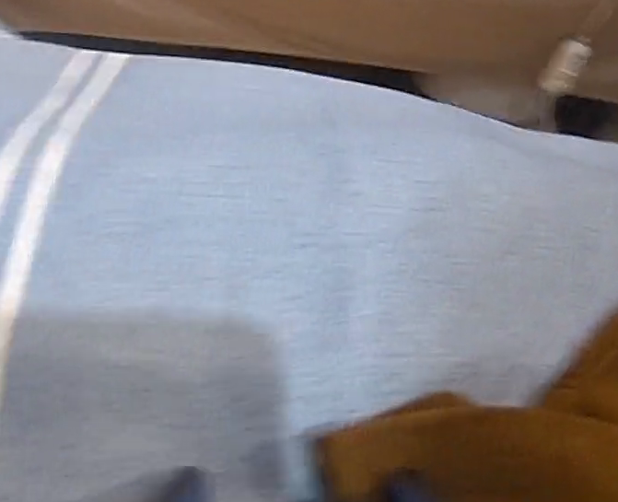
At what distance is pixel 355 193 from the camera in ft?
0.66

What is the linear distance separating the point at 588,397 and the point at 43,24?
37.37 inches

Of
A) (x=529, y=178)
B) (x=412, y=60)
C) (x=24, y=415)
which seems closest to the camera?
(x=24, y=415)

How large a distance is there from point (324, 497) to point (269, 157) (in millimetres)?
103

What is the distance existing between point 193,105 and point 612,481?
6.59 inches

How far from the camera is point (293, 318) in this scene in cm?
17.5

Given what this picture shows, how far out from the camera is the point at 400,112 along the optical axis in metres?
0.23

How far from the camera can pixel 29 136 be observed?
0.642ft

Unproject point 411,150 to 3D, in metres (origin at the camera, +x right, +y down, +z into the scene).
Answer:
(0.033, -0.033, 0.219)

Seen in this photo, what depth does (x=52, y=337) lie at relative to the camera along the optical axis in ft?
0.53

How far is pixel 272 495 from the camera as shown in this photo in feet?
0.49

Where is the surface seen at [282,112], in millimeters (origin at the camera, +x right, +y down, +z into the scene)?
(-9, -46, 220)

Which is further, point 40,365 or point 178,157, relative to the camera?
point 178,157

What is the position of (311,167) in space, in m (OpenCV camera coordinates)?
(0.001, -0.026, 0.205)

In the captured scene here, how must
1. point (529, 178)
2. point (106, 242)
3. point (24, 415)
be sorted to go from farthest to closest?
point (529, 178)
point (106, 242)
point (24, 415)

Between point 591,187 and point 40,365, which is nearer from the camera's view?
point 40,365

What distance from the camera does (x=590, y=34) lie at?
898 mm

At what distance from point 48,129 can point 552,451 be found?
172 mm

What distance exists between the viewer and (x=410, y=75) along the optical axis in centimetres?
106.7

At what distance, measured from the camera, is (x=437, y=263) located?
192 millimetres

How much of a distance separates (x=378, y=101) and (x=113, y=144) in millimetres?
95

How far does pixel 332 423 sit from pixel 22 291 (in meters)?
0.09

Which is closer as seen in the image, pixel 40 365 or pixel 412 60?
pixel 40 365
